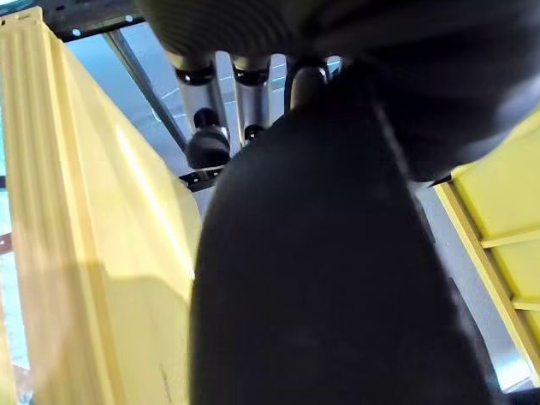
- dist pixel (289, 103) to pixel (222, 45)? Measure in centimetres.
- 3.1 centimetres.
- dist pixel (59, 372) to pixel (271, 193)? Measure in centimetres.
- 12.4 centimetres.
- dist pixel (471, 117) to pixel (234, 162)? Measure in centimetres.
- 5.6 centimetres.
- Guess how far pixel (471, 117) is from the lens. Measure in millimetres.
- 53 millimetres.
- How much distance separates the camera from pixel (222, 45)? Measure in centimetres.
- 6.4 centimetres.
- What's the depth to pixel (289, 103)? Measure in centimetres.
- 8.9 centimetres.
